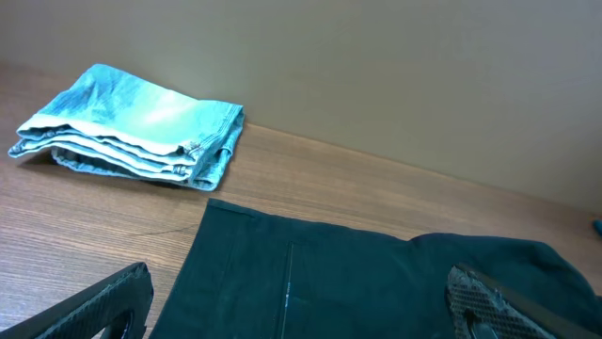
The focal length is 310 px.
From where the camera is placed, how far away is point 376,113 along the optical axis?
1.930 feet

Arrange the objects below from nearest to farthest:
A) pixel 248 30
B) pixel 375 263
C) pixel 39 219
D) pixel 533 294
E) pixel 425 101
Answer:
1. pixel 39 219
2. pixel 375 263
3. pixel 533 294
4. pixel 248 30
5. pixel 425 101

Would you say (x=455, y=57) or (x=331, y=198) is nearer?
(x=331, y=198)

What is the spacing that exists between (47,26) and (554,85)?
2.922 ft

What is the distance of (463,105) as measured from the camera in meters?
0.577

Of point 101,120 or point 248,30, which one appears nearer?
point 101,120

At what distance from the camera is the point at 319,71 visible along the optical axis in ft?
1.784

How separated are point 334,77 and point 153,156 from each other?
341 mm

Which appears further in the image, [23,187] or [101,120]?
[101,120]

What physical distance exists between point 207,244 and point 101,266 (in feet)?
0.308

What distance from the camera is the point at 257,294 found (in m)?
0.284

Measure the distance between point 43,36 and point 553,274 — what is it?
0.886 metres

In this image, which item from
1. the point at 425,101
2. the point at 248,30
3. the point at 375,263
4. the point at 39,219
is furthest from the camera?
the point at 425,101

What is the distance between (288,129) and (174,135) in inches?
9.78

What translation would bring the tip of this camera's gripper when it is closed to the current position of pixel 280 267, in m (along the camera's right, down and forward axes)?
(-0.021, 0.068, 0.223)

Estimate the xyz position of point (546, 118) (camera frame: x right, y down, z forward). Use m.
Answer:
(0.477, -0.102, 0.589)

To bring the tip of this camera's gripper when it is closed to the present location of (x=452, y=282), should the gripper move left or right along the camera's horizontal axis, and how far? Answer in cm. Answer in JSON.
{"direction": "right", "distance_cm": 4.7}

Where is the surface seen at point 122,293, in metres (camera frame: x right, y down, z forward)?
(-0.048, 0.033, 0.080)

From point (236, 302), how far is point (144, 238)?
0.372ft

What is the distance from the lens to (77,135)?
32.5 centimetres

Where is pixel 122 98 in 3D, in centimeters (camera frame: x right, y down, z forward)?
(-25.9, -10.4, 43.8)

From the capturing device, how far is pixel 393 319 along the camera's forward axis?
0.303m

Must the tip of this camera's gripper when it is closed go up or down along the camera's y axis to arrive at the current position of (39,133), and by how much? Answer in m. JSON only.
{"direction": "up", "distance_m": 0.073}

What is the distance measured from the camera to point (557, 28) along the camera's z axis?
0.497 meters

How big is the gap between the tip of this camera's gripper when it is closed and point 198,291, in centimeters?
20.9

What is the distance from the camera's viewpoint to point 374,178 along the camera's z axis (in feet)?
1.825

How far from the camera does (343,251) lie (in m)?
0.367
